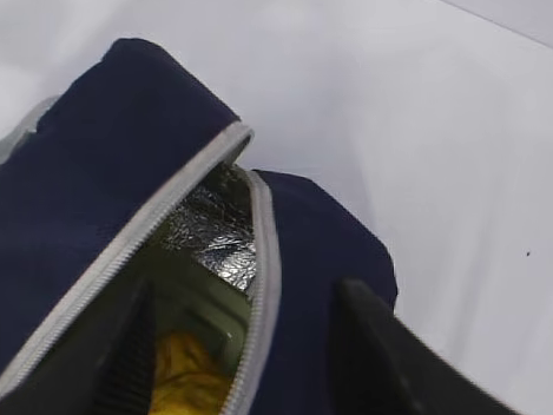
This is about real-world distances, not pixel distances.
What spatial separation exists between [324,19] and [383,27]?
1.86 inches

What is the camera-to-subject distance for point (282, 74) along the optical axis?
43.8 centimetres

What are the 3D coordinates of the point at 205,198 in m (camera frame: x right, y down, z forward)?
(-0.049, -0.006, 0.397)

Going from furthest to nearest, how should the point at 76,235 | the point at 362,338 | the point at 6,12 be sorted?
the point at 6,12, the point at 76,235, the point at 362,338

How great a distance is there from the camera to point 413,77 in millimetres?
455

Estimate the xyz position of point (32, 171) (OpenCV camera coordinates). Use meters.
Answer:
(-0.077, -0.011, 0.179)

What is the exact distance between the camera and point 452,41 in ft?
1.529

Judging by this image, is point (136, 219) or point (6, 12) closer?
point (136, 219)

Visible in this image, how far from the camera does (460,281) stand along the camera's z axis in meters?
0.431

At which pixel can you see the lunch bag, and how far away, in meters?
(78,196), 0.177 meters

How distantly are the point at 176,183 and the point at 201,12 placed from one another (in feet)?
0.965

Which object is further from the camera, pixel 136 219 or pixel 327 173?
pixel 327 173

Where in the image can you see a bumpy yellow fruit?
[176, 409]

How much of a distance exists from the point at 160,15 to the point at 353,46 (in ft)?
0.488

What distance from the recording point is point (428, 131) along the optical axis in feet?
1.474

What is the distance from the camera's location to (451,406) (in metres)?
0.077

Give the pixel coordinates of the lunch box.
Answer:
[211,307]

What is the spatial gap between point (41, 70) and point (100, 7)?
0.064 meters

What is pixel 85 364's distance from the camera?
8.4cm

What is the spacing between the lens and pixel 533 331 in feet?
1.418
